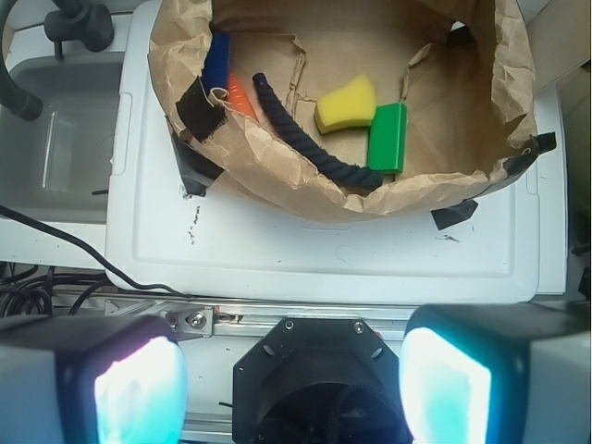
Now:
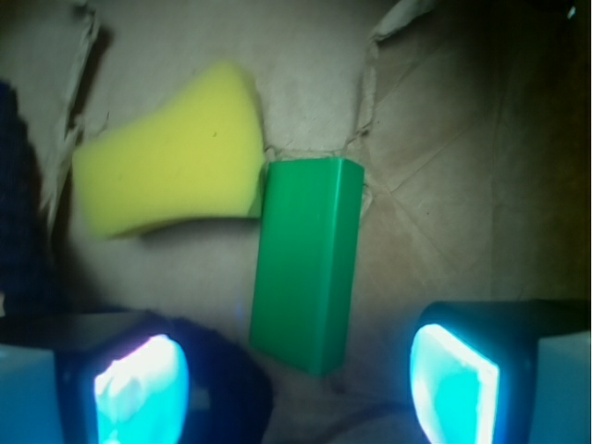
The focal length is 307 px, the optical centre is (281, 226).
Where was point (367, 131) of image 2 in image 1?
[405, 98]
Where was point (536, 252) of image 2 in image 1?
[470, 139]
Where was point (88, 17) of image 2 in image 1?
[301, 54]
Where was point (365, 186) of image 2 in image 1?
[407, 117]
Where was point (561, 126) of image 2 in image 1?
[476, 94]
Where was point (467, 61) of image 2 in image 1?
[441, 73]
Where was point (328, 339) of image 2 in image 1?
[399, 160]
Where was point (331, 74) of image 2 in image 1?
[390, 78]
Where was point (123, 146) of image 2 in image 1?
[332, 97]
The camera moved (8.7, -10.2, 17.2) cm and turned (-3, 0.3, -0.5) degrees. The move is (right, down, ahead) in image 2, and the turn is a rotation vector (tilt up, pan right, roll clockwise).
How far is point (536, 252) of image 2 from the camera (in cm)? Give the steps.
Match in image 1: (470, 139)
Lens distortion: too large to triangulate
Depth by eye ≈ 9.8 cm
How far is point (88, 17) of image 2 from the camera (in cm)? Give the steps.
Match in image 1: (301, 54)
Lens distortion: too large to triangulate
Depth by eye ≈ 10.0 cm
